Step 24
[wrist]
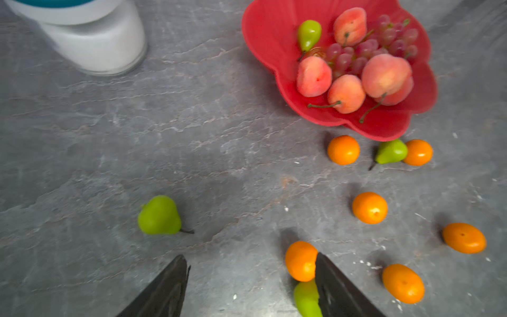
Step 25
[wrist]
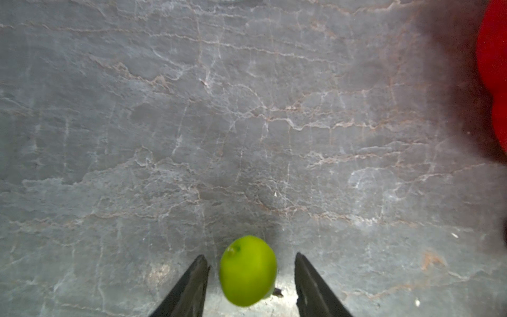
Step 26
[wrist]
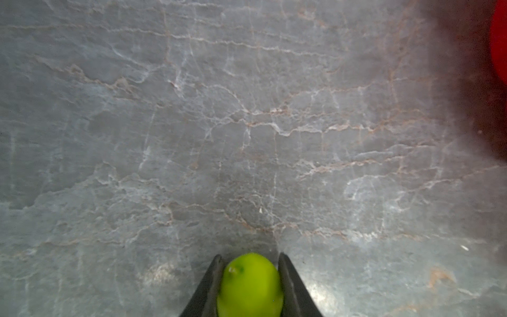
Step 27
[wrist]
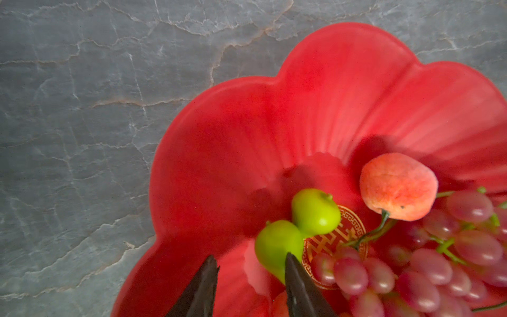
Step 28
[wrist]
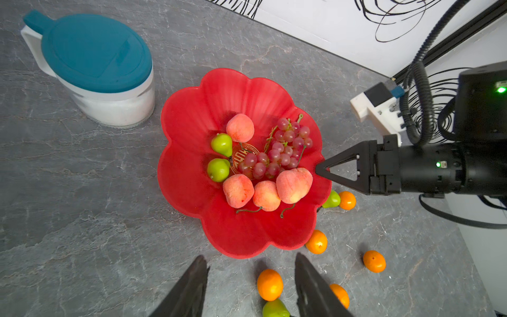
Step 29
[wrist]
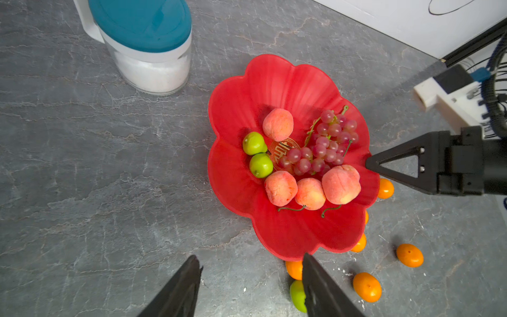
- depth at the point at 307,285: 85mm
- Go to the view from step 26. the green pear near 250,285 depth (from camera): 81mm
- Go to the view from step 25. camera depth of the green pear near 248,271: 84mm
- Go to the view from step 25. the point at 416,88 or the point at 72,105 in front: the point at 72,105
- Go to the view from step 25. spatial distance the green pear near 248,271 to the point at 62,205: 111mm
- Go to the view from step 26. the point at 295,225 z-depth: 103mm
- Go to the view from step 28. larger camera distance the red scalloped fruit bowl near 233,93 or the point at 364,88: the point at 364,88
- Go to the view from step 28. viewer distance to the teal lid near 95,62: 166mm
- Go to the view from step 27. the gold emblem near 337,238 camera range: 138mm
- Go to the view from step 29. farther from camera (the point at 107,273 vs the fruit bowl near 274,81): the fruit bowl near 274,81
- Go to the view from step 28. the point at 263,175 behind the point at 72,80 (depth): 100mm
